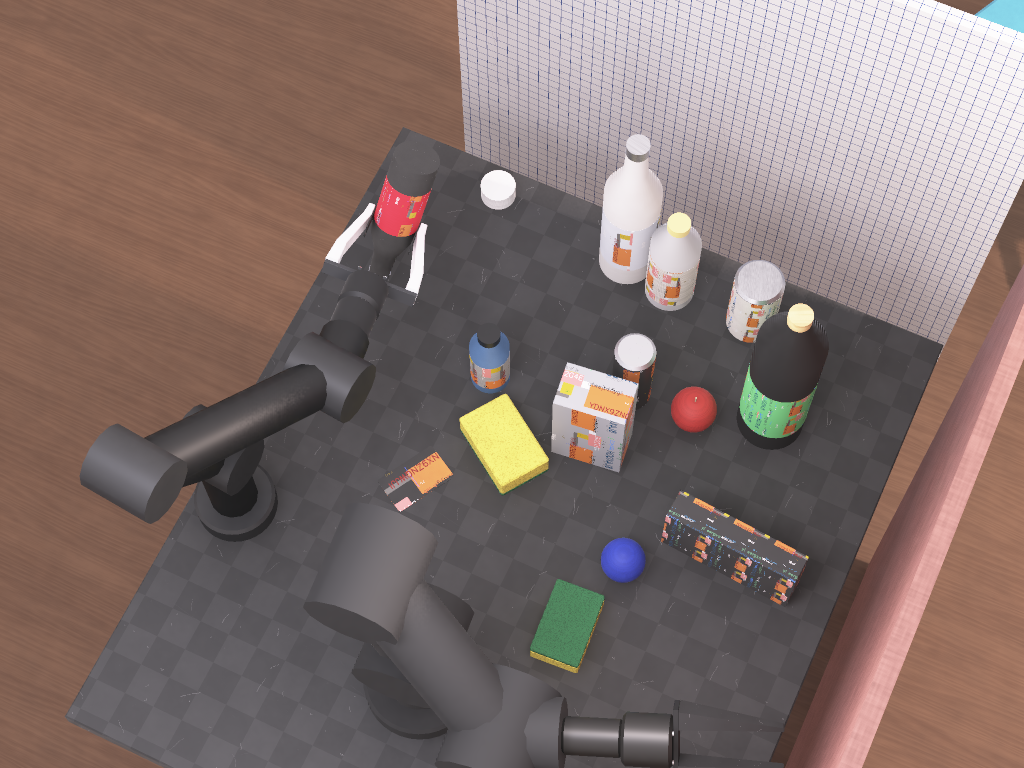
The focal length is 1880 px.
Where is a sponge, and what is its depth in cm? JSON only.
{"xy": [567, 626], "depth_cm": 234.3}
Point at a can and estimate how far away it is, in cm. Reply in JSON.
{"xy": [754, 298], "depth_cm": 242.6}
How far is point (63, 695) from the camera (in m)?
3.249
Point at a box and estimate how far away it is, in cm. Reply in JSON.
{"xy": [733, 548], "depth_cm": 231.1}
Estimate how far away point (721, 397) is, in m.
2.503
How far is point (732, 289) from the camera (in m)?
2.463
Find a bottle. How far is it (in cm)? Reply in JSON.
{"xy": [489, 359], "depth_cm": 242.0}
